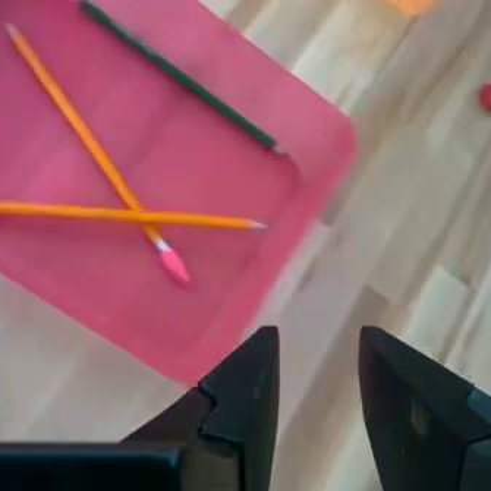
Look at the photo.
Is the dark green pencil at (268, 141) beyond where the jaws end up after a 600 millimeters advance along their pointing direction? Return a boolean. false
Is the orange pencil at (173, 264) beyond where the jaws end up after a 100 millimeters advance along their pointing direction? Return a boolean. true
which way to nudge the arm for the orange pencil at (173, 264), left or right The orange pencil at (173, 264)? left.
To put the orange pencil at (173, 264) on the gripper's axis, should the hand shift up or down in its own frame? You'd move down.
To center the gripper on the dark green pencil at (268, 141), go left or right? It's left for the dark green pencil at (268, 141).
